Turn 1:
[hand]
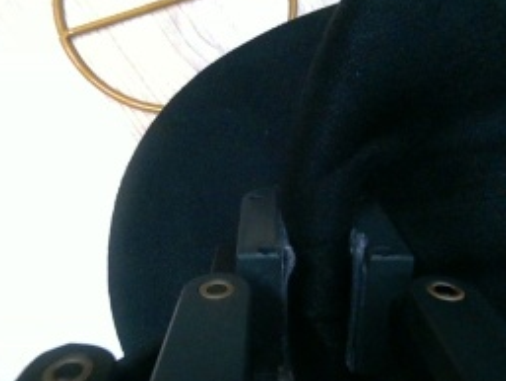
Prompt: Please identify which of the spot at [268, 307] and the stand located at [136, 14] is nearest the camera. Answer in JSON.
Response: {"estimate": "spot at [268, 307]"}

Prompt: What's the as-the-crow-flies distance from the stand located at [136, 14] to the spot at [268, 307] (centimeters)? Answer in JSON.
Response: {"estimate_cm": 26.1}

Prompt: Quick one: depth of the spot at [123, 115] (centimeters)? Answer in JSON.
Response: {"estimate_cm": 27.9}

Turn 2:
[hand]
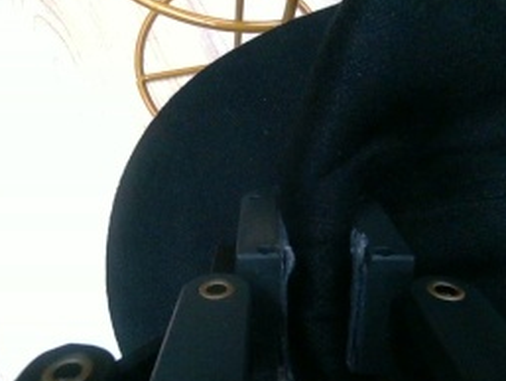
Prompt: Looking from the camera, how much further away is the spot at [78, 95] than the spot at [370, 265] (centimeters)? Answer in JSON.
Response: {"estimate_cm": 26.5}

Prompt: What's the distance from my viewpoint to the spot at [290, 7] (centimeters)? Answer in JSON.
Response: {"estimate_cm": 35.1}

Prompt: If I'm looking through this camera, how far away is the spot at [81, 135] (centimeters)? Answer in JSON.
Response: {"estimate_cm": 33.6}

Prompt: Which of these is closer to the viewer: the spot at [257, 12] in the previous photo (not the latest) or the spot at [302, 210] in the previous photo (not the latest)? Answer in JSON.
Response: {"estimate": "spot at [302, 210] in the previous photo (not the latest)"}

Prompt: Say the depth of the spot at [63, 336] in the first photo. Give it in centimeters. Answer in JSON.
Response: {"estimate_cm": 25.4}

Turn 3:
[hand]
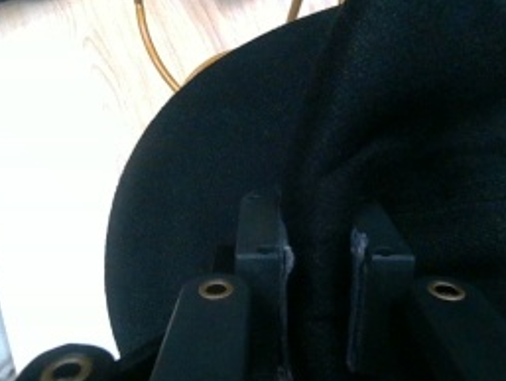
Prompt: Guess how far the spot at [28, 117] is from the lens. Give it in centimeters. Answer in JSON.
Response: {"estimate_cm": 39.1}

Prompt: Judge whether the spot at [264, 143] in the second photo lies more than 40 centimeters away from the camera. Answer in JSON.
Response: {"estimate": false}

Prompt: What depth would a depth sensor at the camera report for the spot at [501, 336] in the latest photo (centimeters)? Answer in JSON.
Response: {"estimate_cm": 6.1}

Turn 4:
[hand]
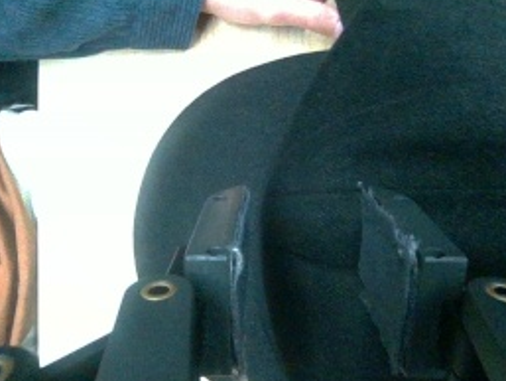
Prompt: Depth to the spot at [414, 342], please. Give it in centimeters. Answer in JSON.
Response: {"estimate_cm": 7.5}

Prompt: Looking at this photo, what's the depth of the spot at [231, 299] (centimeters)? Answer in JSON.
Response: {"estimate_cm": 7.5}

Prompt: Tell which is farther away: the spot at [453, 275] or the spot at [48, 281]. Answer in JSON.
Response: {"estimate": "spot at [48, 281]"}

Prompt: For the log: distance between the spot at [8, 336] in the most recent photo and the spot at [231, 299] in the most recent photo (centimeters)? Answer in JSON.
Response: {"estimate_cm": 34.6}

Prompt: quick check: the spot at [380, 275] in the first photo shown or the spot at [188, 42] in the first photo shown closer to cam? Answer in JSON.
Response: {"estimate": "spot at [380, 275] in the first photo shown"}

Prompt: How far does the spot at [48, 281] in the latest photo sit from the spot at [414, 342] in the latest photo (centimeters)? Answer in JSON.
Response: {"estimate_cm": 31.8}

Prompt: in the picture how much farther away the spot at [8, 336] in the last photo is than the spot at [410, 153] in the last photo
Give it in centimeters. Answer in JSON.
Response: {"estimate_cm": 23.5}

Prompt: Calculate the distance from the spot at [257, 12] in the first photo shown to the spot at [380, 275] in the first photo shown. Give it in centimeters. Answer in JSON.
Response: {"estimate_cm": 25.6}

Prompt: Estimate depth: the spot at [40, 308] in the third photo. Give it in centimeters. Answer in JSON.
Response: {"estimate_cm": 35.8}

